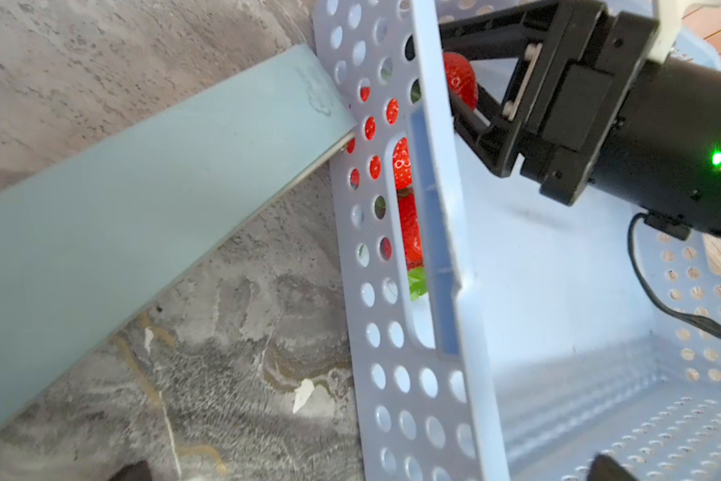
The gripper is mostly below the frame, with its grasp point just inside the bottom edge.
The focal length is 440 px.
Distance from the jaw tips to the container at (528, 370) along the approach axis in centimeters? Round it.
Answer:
14 cm
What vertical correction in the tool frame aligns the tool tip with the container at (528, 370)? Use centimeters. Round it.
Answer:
10 cm down
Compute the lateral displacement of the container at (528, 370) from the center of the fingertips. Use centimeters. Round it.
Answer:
10 cm right
